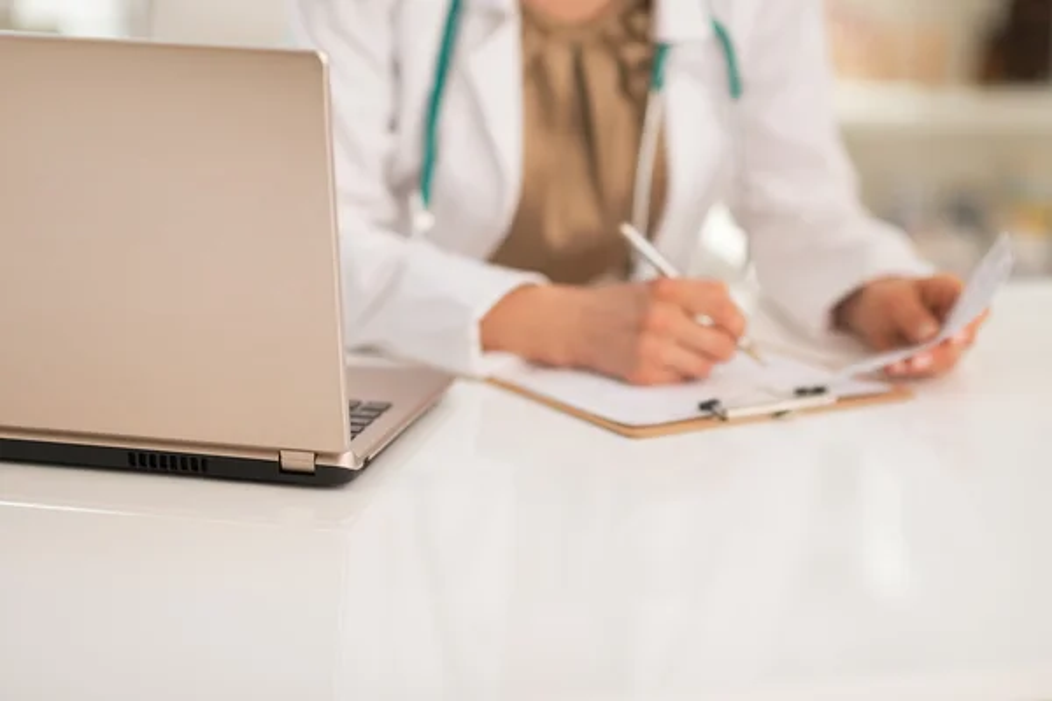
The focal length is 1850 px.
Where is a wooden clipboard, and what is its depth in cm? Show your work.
Pixel: (703, 421)
Edges: (490, 382), (910, 396)
Apparent span = √((910 − 490)² + (396 − 382)²) = 420 px
Real span ≈ 30.5 cm
Distance = focal length × real span ÷ apparent span = 1850 × 30.5 ÷ 420 = 134.3 cm
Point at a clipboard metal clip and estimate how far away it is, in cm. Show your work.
Pixel: (774, 407)
Edges: (700, 410), (835, 398)
Apparent span = √((835 − 700)² + (410 − 398)²) = 136 px
Real span ≈ 9.5 cm
Distance = focal length × real span ÷ apparent span = 1850 × 9.5 ÷ 136 = 129.2 cm
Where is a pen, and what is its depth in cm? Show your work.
Pixel: (672, 272)
Edges: (621, 225), (761, 363)
Apparent span = √((761 − 621)² + (363 − 225)²) = 197 px
Real span ≈ 14.9 cm
Distance = focal length × real span ÷ apparent span = 1850 × 14.9 ÷ 197 = 139.9 cm
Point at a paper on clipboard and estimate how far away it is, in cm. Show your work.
Pixel: (684, 396)
Edges: (498, 379), (888, 386)
Apparent span = √((888 − 498)² + (386 − 379)²) = 390 px
Real span ≈ 27.9 cm
Distance = focal length × real span ÷ apparent span = 1850 × 27.9 ÷ 390 = 132.3 cm
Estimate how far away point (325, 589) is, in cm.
100.5
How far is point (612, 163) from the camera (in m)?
1.706
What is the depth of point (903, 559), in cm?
103.9
